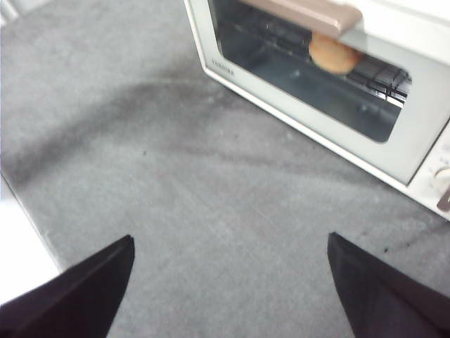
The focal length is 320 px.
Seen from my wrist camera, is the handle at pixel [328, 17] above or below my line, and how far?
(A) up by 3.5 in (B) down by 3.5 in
A

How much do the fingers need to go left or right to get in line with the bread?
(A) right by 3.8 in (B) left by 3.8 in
A

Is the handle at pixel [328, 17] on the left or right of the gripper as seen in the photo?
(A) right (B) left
A

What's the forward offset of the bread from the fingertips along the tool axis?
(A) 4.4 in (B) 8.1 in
B

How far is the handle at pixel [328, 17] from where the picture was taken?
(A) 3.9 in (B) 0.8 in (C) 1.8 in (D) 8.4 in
D

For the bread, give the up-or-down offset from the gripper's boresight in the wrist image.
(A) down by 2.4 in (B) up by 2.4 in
B

